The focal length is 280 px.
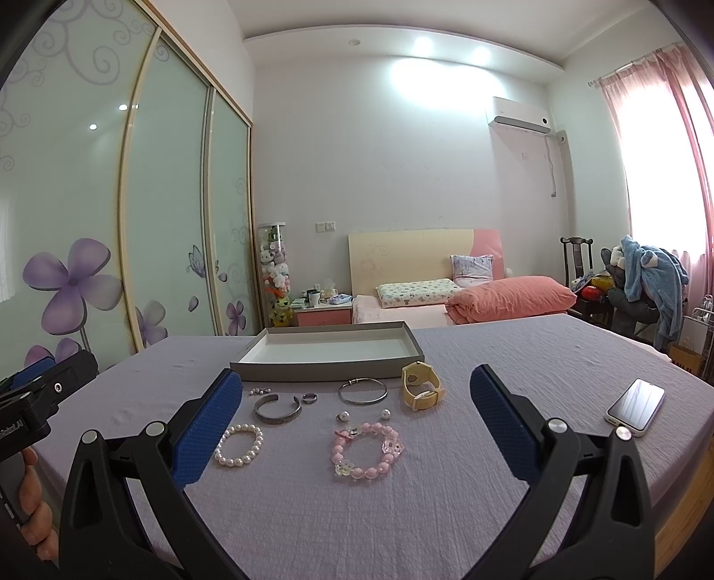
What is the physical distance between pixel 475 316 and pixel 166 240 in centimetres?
163.3

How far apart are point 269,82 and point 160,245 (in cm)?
225.8

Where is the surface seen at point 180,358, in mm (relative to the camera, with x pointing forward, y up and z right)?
(524, -155, -402)

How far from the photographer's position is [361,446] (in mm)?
267

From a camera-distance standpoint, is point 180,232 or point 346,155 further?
point 346,155

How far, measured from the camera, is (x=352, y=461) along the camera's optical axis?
0.242 m

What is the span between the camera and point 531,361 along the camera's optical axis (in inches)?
15.98

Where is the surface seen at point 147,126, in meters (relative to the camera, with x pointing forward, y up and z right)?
(0.860, 0.787, -1.007)

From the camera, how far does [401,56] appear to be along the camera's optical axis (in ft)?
7.128

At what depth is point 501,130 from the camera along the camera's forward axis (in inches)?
91.22

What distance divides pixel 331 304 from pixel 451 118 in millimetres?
2206

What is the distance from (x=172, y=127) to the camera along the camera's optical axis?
3.542ft

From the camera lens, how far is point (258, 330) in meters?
2.441

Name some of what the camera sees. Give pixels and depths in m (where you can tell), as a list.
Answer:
- shallow grey tray (313, 371): 0.419 m
- yellow watch (422, 386)
- phone (635, 406)
- white pearl bracelet (239, 445)
- small ring (309, 398)
- pink bead bracelet (367, 449)

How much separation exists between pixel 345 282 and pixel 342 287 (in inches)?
2.24

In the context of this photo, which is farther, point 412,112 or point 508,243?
point 508,243

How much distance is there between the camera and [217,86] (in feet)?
4.589

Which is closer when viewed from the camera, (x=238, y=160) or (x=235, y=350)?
(x=235, y=350)
